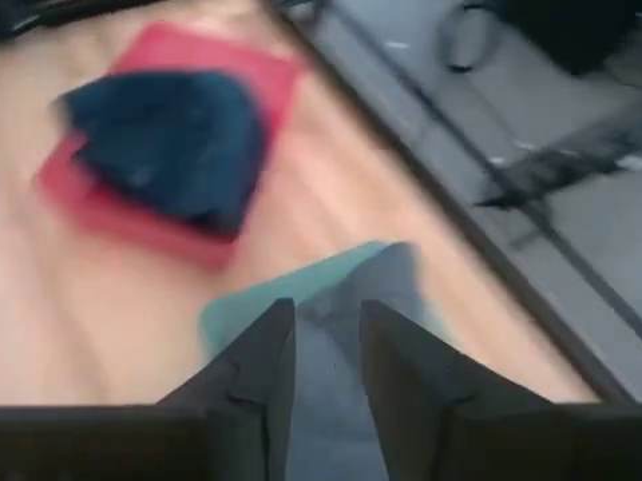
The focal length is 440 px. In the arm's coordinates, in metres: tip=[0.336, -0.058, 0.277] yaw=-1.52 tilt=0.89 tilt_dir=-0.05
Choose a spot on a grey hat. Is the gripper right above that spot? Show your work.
Grey hat: pixel (380, 281)
Spot straight below the gripper: (262, 437)
Offset right in the picture ≈ 0.089 m
Offset up in the picture ≈ 0.111 m
Picture right, in the arm's axes = (cos(yaw), sin(yaw)) = (cos(-1.52), sin(-1.52)) = (0.051, -0.999)
Picture up, in the arm's axes = (-sin(yaw), cos(yaw)) = (0.999, 0.051)
Move = offset right * picture right + offset up * picture up = 0.089 * (0.051, -0.999) + 0.111 * (0.999, 0.051) = (0.115, -0.083) m
New position = tip + move = (0.336, -0.058) + (0.115, -0.083) = (0.451, -0.141) m
Length of the move = sqrt(0.115^2 + (-0.083)^2) = 0.142 m
Lined up (within 0.02 m)? 0.142 >= 0.02, so no
